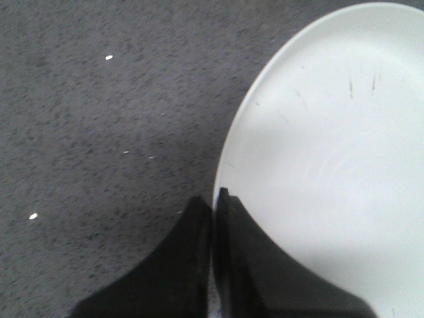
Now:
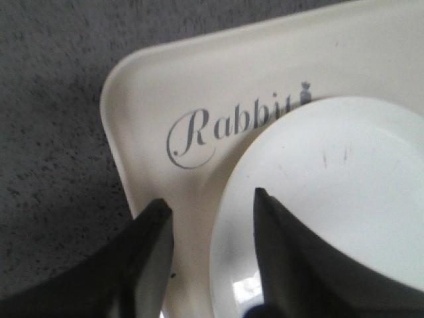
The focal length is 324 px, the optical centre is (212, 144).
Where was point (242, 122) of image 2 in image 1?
out of view
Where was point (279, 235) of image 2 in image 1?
on the gripper
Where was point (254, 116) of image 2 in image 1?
out of view
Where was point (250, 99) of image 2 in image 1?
out of view
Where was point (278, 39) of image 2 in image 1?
out of view
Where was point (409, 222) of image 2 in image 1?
out of view
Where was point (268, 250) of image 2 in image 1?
on the gripper
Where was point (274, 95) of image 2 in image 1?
out of view
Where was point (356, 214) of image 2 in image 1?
out of view
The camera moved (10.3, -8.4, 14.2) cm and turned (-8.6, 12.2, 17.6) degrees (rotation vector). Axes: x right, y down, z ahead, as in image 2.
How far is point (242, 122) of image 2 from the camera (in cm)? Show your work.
Match in image 1: out of view, so can't triangulate
Depth by eye ≈ 19.6 cm
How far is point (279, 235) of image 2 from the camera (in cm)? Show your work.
Match in image 1: it moves with the camera, so can't triangulate
Depth by eye ≈ 9.8 cm
